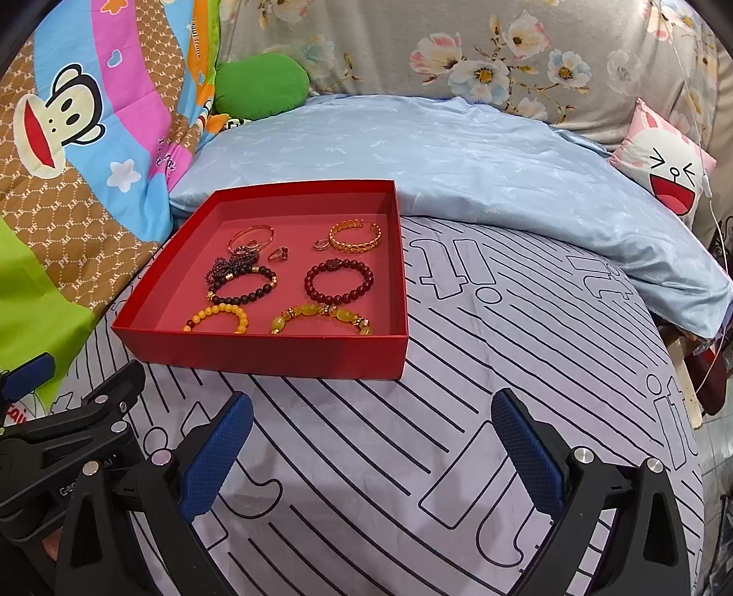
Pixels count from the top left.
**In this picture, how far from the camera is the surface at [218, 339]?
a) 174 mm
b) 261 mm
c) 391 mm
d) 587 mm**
a)

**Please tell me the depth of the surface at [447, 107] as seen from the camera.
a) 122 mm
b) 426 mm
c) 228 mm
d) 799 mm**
d)

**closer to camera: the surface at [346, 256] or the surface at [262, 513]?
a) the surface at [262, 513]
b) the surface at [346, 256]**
a)

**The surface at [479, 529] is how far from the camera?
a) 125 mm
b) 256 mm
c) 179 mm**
a)

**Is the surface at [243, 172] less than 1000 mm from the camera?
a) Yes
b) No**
a)

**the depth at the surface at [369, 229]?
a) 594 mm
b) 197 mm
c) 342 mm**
c)

